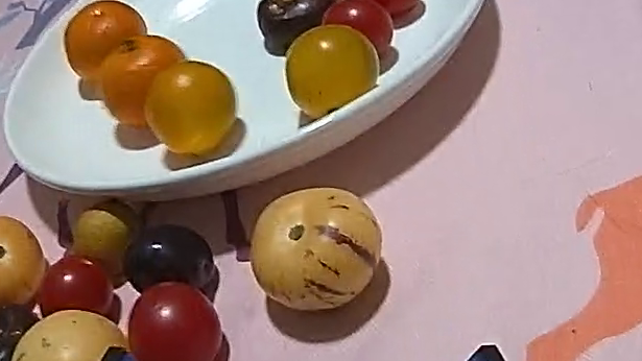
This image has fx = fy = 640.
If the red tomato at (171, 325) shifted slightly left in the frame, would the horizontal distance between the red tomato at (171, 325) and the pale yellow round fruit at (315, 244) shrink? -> no
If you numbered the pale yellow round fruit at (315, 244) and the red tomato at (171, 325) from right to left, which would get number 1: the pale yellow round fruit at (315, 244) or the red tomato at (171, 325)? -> the pale yellow round fruit
